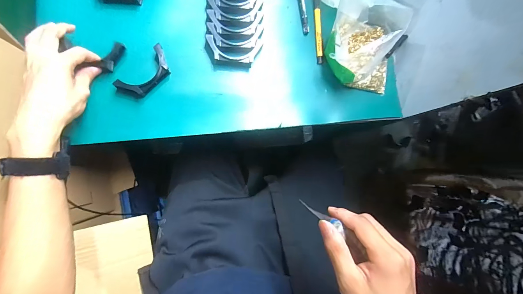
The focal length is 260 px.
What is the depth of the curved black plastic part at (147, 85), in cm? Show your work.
Opposite edges: (116, 90), (162, 49)
Physical span ≈ 9.6 cm
Span in the image = √((162 − 116)² + (90 − 49)²) = 62 px
Depth = focal length × physical span ÷ span in the image = 260 × 9.6 ÷ 62 = 40.3 cm
